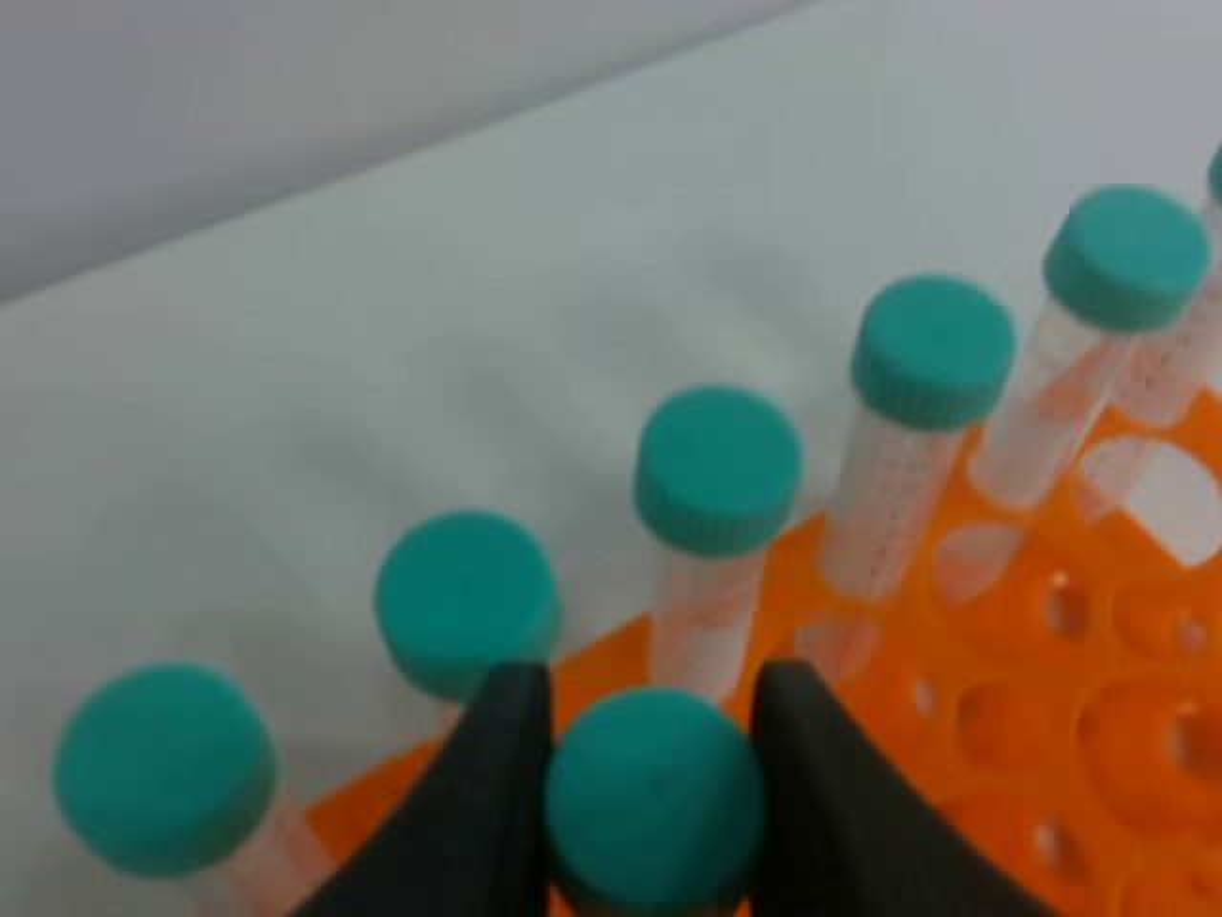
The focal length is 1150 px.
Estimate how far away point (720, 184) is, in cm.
34.1
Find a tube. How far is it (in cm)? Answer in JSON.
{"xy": [655, 801], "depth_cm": 10.3}
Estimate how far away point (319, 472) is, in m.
0.281
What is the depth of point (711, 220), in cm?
33.3
